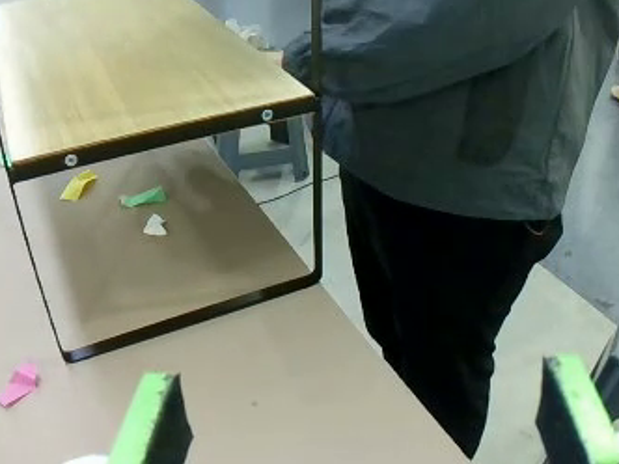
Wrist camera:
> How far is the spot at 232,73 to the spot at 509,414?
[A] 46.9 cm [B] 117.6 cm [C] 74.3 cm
[B] 117.6 cm
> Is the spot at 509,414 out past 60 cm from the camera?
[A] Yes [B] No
[A] Yes
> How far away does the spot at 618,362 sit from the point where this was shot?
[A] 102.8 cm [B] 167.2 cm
[A] 102.8 cm
